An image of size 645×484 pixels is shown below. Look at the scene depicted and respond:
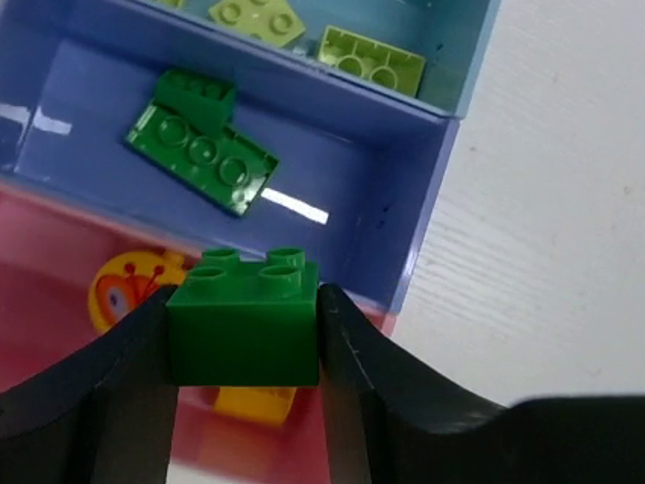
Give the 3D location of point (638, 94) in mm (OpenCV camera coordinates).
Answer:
(165, -77, 324)

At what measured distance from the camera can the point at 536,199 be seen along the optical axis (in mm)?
312

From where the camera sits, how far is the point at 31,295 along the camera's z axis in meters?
0.26

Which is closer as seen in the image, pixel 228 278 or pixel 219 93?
pixel 228 278

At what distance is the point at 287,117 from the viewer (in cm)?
27.9

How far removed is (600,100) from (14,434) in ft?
1.07

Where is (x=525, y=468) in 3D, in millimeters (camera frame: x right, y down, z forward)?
(12, 13, 37)

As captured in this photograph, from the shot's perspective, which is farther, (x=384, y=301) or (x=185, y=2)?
(x=185, y=2)

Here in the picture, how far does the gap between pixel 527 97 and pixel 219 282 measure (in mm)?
236

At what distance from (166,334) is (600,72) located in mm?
286

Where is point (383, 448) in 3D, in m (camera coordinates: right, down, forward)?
(0.006, 0.022, 0.064)

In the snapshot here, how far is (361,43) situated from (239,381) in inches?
7.38

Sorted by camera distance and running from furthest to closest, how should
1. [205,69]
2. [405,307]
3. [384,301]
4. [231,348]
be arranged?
1. [405,307]
2. [205,69]
3. [384,301]
4. [231,348]

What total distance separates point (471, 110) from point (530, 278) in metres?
0.09

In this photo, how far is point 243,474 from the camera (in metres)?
0.22

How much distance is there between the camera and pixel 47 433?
0.06 m

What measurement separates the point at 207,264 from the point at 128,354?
48 mm

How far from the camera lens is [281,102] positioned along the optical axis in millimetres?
258

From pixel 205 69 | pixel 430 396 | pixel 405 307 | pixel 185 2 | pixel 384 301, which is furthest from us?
pixel 405 307

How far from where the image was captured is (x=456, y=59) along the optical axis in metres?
0.24

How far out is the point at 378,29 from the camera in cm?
29.0

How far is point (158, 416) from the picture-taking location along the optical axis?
110 mm

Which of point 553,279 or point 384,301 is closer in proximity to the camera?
point 384,301
